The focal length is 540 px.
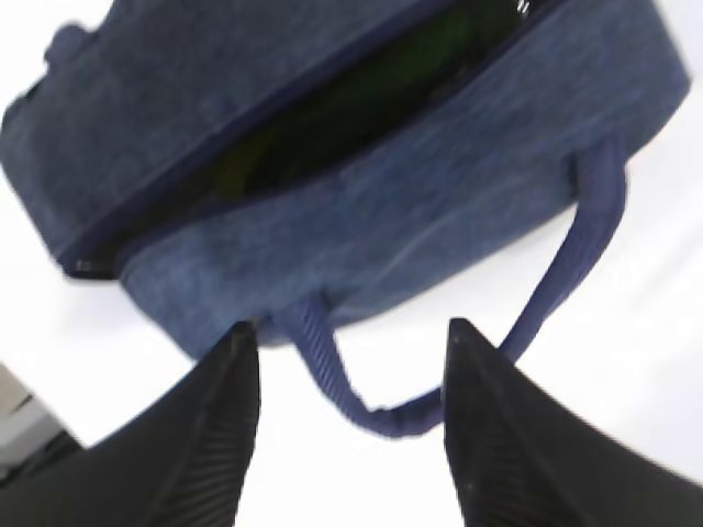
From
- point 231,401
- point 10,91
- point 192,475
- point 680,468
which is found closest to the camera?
point 192,475

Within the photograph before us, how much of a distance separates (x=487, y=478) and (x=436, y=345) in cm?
26.2

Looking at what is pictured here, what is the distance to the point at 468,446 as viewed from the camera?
98 mm

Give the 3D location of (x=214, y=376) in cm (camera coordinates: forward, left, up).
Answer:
(9.1, 2.3, -2.3)

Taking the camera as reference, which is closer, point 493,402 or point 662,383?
point 493,402

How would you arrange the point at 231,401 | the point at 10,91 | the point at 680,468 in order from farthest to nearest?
1. the point at 10,91
2. the point at 680,468
3. the point at 231,401

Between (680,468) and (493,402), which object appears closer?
(493,402)

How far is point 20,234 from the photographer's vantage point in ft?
1.249

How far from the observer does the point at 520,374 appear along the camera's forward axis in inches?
3.69

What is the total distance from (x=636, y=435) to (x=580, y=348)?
0.059 metres

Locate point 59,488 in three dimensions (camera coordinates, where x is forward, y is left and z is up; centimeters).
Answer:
(6.3, 3.4, -2.8)

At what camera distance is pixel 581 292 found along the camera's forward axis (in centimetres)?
34.5

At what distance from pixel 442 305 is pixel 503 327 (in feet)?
0.134

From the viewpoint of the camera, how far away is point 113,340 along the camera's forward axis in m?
0.364

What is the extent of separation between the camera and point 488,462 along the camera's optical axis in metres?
0.087

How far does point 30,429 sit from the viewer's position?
0.361 m

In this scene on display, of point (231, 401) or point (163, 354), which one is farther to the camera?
point (163, 354)

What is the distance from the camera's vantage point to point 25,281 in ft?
1.231

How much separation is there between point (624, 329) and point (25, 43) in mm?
465

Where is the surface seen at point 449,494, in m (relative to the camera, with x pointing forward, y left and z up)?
(0.332, -0.059, -0.154)

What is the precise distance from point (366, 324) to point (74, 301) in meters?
0.200

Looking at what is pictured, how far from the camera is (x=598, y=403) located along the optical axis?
0.333 m
